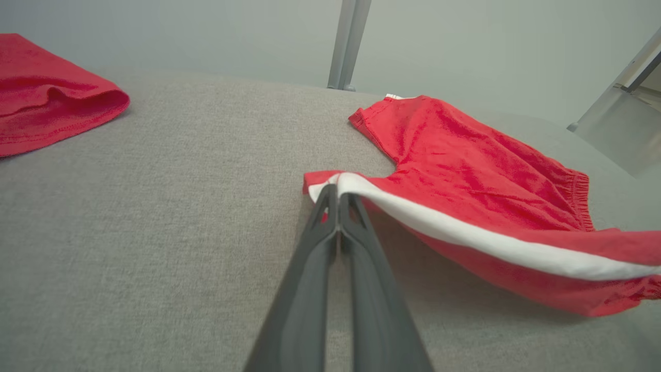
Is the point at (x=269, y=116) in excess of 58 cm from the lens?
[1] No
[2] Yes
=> 1
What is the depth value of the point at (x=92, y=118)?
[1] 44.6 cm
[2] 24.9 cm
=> 2
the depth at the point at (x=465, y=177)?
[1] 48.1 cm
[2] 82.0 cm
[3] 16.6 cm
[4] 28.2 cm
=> 4
